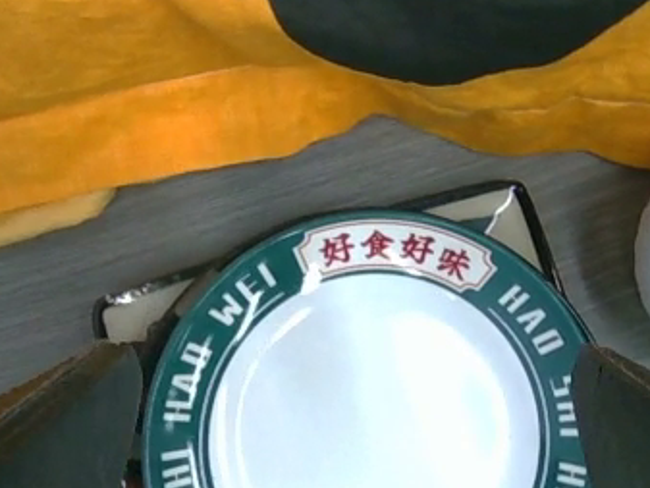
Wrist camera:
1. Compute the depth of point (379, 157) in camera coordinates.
37.5 centimetres
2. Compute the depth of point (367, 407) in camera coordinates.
33.7 centimetres
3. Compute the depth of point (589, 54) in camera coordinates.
30.6 centimetres
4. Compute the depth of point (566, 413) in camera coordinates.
32.9 centimetres
